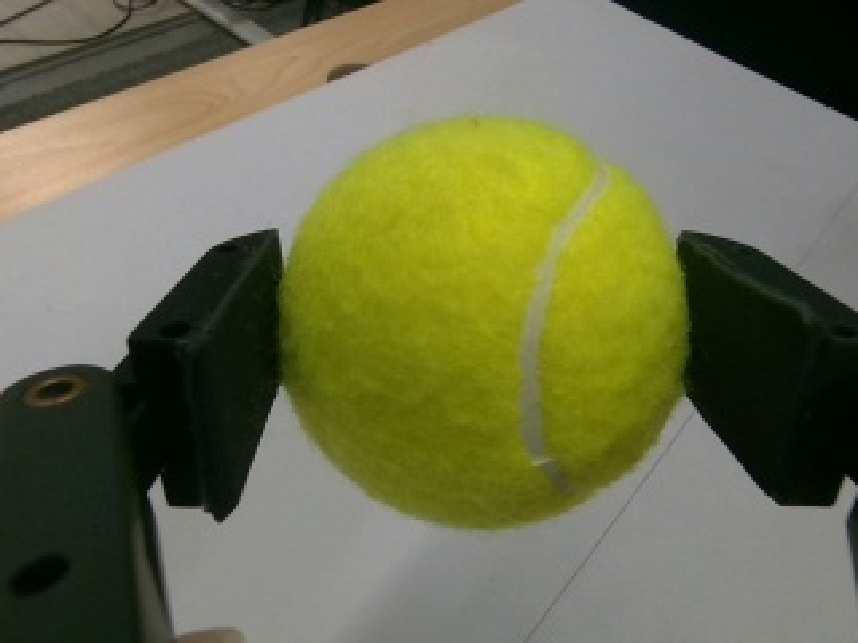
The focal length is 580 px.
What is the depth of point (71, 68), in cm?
156.3
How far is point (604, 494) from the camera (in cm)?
23.2
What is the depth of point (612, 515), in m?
0.227
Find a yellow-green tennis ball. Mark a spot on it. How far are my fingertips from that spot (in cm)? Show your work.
Where the fingertips would meet: at (465, 296), depth ≈ 10.8 cm
Yellow-green tennis ball: at (483, 312), depth ≈ 8.0 cm
Forward = object depth - fingertip depth = 8.0 - 10.8 = -2.8 cm
Right of the fingertips ≈ 0.1 cm
Down from the fingertips ≈ 0.3 cm
Distance = √(forward² + right² + down²) = √((-2.8)² + 0.1² + 0.3²) = 2.8 cm
